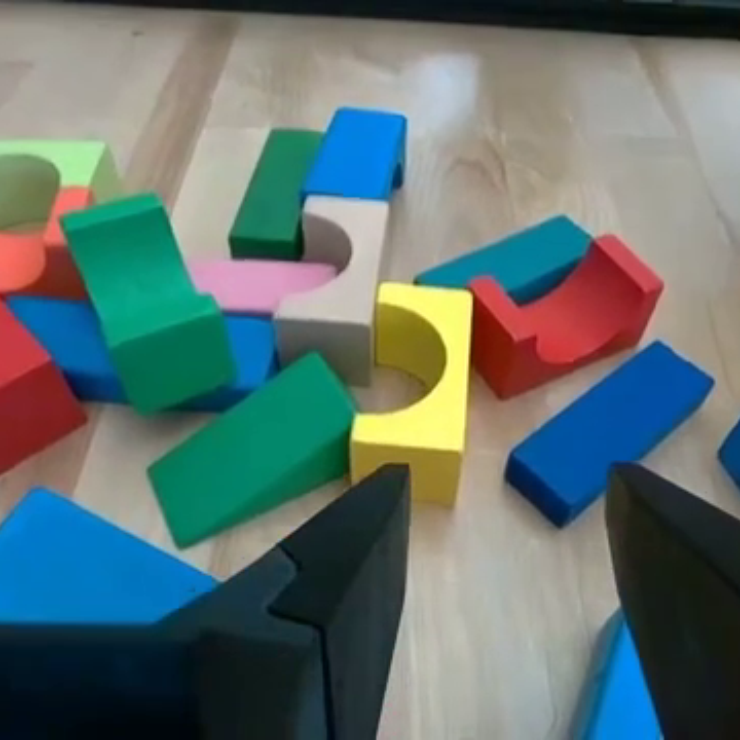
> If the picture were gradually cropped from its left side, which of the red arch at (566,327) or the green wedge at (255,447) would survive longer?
the red arch
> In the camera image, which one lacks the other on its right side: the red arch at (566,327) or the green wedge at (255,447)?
the red arch
